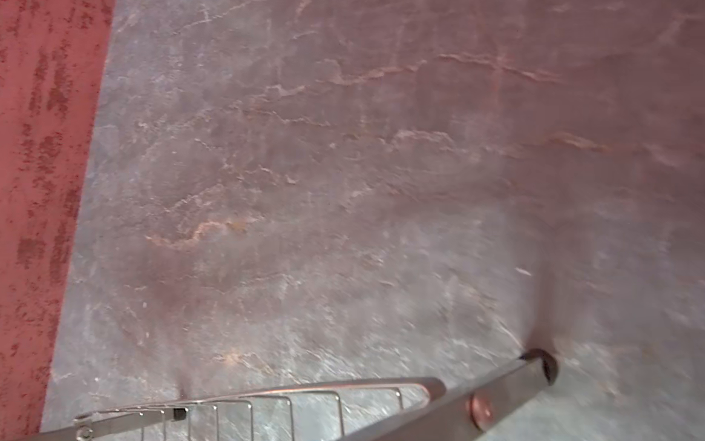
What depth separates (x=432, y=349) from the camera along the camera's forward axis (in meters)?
0.212

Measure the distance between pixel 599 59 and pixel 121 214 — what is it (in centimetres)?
48.5

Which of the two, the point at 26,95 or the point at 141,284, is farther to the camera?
the point at 26,95

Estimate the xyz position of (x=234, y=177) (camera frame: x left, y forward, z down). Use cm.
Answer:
(9.7, 34.1, -3.2)

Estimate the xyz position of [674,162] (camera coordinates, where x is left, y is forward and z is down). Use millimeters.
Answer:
(-124, 158, -21)

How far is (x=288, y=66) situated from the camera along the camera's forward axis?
311 mm

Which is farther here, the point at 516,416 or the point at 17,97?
the point at 17,97

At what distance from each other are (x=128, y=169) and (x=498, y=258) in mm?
440

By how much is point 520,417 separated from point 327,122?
0.199m

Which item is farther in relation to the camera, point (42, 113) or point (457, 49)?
point (42, 113)

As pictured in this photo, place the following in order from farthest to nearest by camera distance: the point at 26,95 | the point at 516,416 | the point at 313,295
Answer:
the point at 26,95 → the point at 313,295 → the point at 516,416

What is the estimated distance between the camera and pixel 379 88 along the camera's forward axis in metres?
0.255

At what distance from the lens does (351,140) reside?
0.867 feet

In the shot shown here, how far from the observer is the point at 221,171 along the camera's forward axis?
353 millimetres

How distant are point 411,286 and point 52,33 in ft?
1.983

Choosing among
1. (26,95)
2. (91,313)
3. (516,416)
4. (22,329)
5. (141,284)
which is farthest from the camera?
(22,329)

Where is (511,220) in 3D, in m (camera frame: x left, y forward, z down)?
(-0.076, 0.195, 0.001)

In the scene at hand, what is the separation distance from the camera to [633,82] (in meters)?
0.170

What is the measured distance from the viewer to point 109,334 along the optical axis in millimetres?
472

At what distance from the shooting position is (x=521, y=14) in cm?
20.3

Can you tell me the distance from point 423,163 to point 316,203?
8.3 cm

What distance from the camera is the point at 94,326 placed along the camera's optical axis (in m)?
0.503

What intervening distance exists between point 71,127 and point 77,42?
10.8 cm
